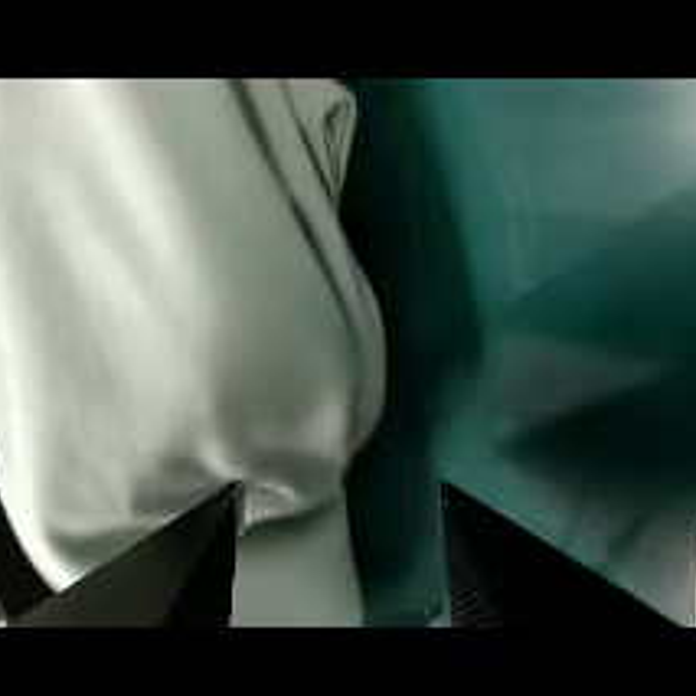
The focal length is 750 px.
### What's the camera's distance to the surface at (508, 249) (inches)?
6 in

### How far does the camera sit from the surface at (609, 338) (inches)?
6 in

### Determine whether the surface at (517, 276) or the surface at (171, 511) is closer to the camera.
The surface at (517, 276)

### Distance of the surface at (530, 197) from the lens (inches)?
6 in

